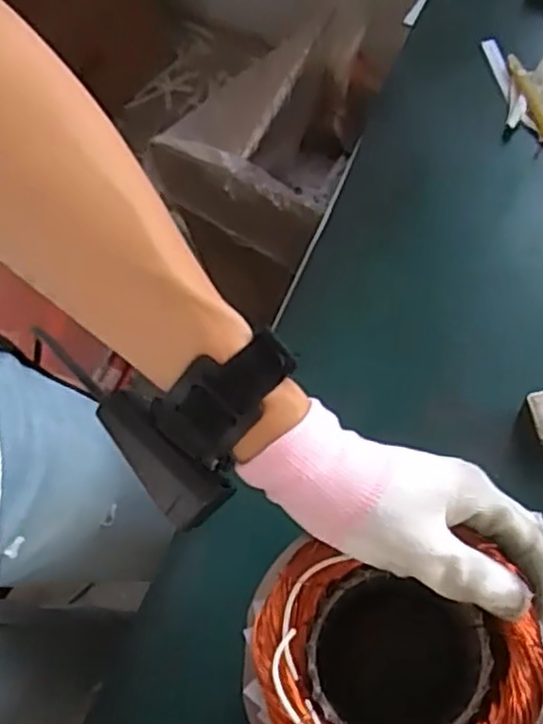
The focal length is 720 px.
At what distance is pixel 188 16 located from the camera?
1611 mm

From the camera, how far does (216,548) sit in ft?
1.536

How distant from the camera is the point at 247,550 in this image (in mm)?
456

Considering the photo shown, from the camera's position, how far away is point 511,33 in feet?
2.069

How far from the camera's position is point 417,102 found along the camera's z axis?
62.4cm

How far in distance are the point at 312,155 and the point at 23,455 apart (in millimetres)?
938

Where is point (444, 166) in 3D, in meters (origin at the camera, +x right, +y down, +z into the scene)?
(0.142, -0.152, 0.590)

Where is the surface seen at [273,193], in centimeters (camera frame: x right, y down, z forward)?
(1.2, -20.7, 97.8)

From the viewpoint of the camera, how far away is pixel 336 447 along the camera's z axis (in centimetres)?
31.7

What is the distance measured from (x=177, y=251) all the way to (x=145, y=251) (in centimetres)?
1.6

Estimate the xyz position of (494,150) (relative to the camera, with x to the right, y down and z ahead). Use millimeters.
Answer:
(182, -165, 588)

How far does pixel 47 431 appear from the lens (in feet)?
1.766

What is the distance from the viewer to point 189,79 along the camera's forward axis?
5.361 feet

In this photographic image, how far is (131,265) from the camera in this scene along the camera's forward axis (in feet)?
0.983
